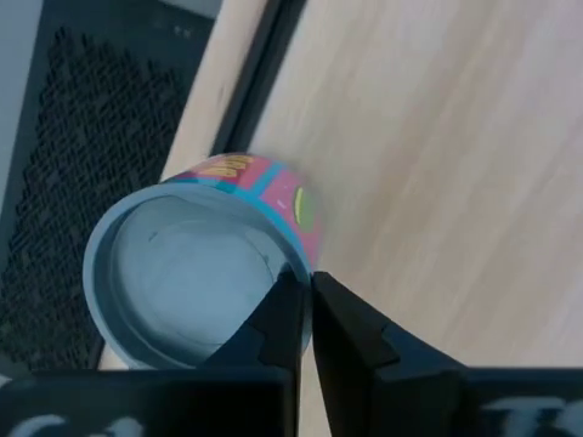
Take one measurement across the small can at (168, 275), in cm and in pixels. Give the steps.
Real size ≈ 8.0 cm
Endpoints: (97, 327), (300, 180)
Size in the image = √((300 - 97)² + (327 - 180)²) = 251 px
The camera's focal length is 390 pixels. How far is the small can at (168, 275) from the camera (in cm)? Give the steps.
Depth = focal length · real size / size in the image = 390 · 8.0 / 251 = 12.4 cm
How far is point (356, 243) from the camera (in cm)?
16.4
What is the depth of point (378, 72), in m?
0.151
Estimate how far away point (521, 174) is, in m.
0.148
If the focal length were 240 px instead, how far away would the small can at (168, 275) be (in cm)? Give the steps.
Depth = focal length · real size / size in the image = 240 · 8.0 / 251 = 7.6 cm
